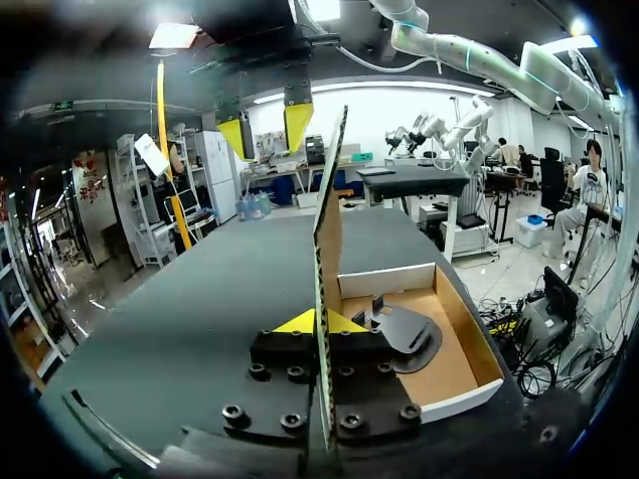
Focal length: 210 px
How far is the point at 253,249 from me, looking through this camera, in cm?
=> 51.6 cm
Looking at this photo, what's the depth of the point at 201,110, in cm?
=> 381.8 cm
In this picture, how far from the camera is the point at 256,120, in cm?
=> 442.1 cm
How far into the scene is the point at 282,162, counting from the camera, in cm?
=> 464.5 cm
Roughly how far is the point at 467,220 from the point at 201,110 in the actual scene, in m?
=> 5.540 m
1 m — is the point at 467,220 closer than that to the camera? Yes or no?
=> no
